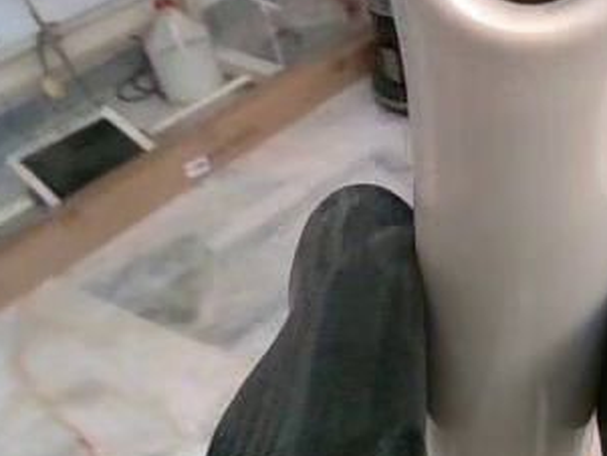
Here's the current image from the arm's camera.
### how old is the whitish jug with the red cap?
Can't tell its age from a photo.

### Looking at this photo, what's the depth of the spot located at (519, 214)?
6.9 centimeters.

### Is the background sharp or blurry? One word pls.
Blurry

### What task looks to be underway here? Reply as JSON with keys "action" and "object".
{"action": "gripping", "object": "pale beige cylinder"}

### How far does the surface at (547, 107) lie from the point of view of this shot?
6.2 centimeters.

